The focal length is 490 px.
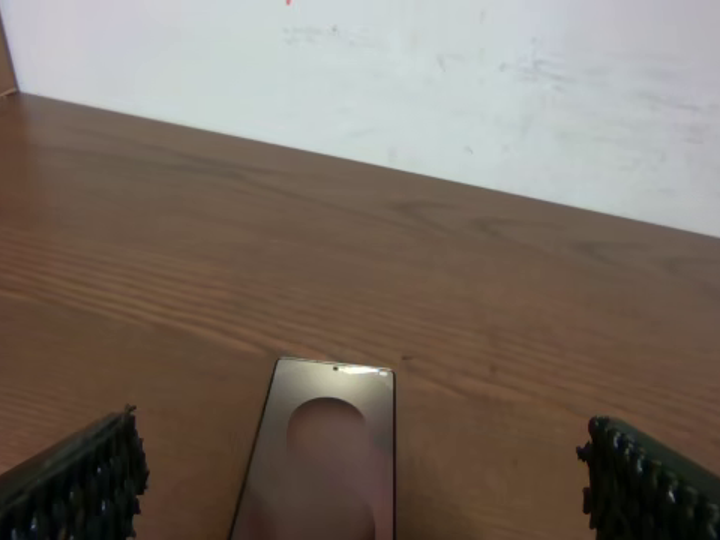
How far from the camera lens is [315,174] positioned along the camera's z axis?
0.564 metres

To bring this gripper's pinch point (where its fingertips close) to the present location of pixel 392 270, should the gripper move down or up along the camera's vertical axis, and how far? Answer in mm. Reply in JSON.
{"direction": "up", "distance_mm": 33}

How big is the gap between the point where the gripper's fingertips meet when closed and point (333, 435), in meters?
0.195

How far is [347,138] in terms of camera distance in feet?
1.977

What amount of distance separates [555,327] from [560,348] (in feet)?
0.083

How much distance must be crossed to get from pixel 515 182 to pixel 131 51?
1.599 feet

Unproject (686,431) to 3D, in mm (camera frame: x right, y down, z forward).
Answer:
(220, 109, 318)

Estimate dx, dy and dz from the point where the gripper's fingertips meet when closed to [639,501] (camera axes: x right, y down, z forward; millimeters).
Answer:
(43, 4, -18)

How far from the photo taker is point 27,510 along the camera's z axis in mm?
66

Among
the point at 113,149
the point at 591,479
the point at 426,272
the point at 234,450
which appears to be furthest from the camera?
the point at 113,149

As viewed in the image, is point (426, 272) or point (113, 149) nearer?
point (426, 272)

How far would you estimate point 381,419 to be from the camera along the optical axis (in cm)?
29.3

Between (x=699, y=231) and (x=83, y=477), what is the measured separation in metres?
0.707

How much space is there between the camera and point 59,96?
62.9 cm

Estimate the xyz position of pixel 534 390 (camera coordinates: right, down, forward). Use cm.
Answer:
(12.1, 8.3, 33.1)

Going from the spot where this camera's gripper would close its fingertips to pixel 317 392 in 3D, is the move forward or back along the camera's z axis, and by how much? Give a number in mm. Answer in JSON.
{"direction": "forward", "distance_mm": 204}

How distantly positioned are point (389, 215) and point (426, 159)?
134mm

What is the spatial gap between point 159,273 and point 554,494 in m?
0.309

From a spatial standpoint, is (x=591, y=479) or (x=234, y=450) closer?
(x=591, y=479)

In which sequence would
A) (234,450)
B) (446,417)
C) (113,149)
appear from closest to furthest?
(234,450) → (446,417) → (113,149)

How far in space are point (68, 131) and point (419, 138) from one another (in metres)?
0.404

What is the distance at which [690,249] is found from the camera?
0.554 meters

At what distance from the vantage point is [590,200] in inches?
23.53

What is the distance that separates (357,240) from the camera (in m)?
0.458

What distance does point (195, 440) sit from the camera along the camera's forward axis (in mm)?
266

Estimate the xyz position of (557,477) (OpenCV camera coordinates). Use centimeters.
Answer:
(11.4, 12.0, 27.6)
